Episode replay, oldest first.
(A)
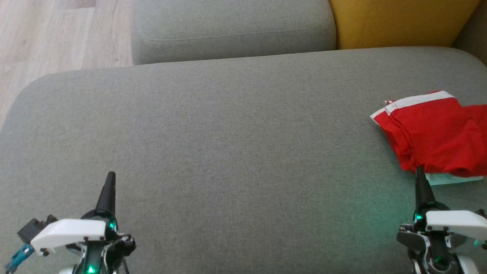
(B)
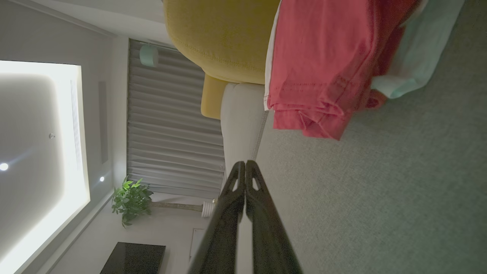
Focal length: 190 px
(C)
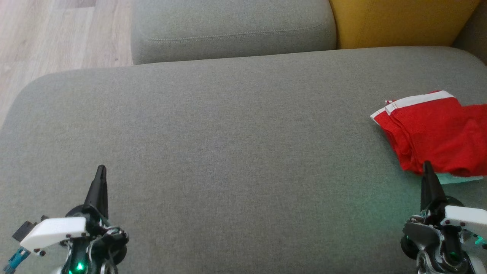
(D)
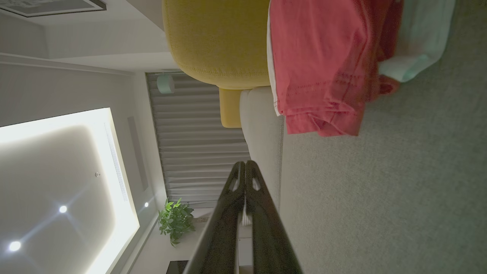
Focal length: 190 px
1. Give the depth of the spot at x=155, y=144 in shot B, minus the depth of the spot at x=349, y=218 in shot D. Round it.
3.7m
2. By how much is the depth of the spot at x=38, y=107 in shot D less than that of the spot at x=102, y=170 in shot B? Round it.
1.8m
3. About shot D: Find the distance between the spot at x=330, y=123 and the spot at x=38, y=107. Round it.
2.7m
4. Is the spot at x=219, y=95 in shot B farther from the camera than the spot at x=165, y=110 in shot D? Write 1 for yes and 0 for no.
0
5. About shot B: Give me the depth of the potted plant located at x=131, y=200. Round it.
3.3m
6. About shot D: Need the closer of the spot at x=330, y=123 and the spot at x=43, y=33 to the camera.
the spot at x=330, y=123
